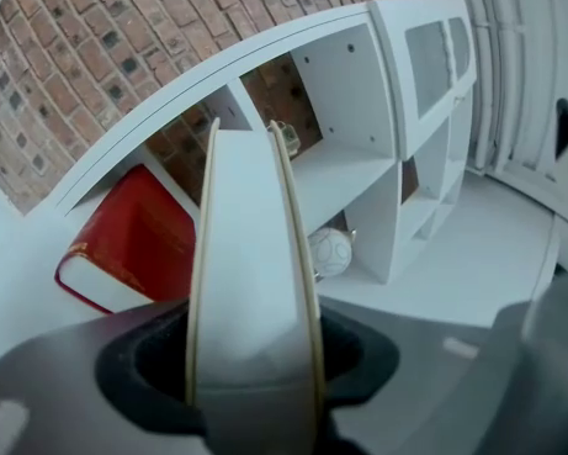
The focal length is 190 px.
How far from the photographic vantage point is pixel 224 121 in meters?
0.280

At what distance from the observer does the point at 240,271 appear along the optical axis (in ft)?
0.292

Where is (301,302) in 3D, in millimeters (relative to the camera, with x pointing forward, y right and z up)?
(89, 9, -36)

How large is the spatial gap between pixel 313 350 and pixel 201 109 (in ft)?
1.653

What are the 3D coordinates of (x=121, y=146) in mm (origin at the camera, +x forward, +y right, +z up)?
(127, -157, 78)

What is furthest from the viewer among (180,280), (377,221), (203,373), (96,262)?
(377,221)

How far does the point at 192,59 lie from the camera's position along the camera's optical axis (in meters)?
0.296

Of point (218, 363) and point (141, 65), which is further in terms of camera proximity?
point (141, 65)

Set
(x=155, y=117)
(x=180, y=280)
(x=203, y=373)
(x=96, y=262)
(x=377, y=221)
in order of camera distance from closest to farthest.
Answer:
(x=203, y=373), (x=96, y=262), (x=155, y=117), (x=180, y=280), (x=377, y=221)

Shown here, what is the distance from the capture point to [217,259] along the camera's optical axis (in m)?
0.089

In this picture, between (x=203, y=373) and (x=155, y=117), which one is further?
(x=155, y=117)

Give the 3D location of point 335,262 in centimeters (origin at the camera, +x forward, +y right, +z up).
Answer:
(47.5, 13.0, -8.7)

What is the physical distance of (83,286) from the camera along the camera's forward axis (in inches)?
3.90

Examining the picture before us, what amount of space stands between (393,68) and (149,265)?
0.445m

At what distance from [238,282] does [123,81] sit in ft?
1.670

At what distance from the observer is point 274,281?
0.297 feet

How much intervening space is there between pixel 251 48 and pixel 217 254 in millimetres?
204

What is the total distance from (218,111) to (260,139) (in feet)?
0.711

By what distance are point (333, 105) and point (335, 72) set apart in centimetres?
8.5

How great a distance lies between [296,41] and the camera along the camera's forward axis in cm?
15.4

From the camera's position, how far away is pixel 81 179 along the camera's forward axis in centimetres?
11.8

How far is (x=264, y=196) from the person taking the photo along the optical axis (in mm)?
107

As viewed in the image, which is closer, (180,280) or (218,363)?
(218,363)
